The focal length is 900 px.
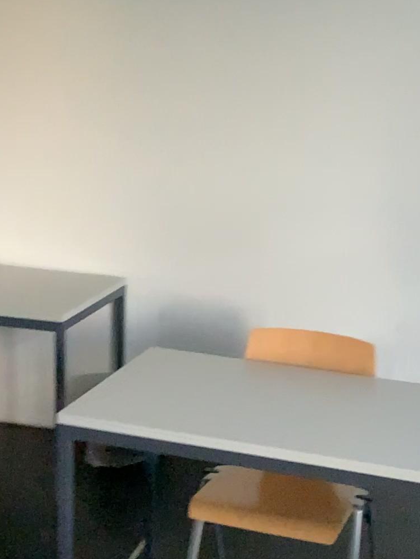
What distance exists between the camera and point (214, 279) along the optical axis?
365 cm

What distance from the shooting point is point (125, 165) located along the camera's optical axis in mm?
3648

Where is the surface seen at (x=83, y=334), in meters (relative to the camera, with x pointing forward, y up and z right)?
(3.77, -0.23, -0.52)

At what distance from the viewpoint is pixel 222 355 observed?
3662 mm

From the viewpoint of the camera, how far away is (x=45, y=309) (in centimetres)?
340

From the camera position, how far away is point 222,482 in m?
2.54

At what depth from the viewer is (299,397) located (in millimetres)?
2511

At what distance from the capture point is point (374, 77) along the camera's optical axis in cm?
329

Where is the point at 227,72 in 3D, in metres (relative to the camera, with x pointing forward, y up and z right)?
(3.45, 0.80, 0.07)

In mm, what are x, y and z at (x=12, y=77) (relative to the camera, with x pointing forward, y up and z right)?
(3709, 825, -804)

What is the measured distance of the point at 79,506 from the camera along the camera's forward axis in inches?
124

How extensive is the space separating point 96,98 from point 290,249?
0.99m

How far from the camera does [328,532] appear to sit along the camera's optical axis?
2350 millimetres

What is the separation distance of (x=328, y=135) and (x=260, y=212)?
402 millimetres
